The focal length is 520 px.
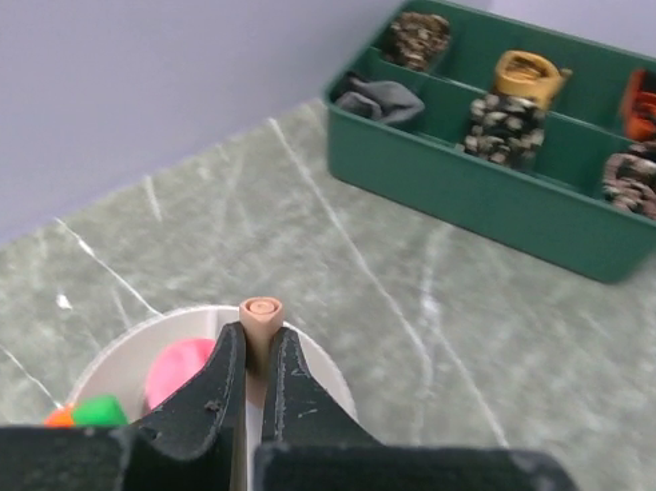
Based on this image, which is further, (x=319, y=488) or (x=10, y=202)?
(x=10, y=202)

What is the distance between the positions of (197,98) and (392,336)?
285mm

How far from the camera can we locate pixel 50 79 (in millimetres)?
389

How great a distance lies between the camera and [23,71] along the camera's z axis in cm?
37.2

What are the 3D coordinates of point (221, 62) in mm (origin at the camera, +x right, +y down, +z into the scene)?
(-99, -169, 486)

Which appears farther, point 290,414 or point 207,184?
point 207,184

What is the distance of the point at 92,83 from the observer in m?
0.414

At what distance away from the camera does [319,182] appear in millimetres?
511

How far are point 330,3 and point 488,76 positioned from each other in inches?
7.67

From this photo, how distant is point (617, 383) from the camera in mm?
397

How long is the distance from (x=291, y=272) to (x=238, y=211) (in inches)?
3.36

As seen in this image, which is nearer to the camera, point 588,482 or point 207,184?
point 588,482

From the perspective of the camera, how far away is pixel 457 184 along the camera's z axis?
1.465 ft

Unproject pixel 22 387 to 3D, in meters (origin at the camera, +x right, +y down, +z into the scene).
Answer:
(-0.219, 0.102, 0.352)

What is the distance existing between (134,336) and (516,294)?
0.309 meters

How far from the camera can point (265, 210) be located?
1.581 feet

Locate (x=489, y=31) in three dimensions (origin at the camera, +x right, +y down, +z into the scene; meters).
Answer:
(0.169, -0.225, 0.578)

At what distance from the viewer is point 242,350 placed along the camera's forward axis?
0.120 meters

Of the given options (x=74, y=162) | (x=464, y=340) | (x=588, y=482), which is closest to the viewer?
(x=588, y=482)

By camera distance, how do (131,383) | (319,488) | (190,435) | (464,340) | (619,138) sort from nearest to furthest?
(319,488) → (190,435) → (131,383) → (464,340) → (619,138)

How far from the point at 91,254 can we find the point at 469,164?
0.321 metres

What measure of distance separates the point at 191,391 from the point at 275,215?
391 mm

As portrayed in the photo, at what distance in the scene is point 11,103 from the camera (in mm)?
379
